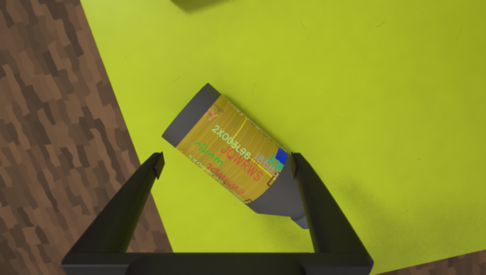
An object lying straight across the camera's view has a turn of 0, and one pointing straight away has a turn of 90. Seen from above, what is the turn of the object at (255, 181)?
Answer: around 42°
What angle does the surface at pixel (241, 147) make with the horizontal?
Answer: around 24°
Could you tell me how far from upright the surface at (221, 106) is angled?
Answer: around 35°
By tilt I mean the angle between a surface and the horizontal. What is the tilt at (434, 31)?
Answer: around 0°
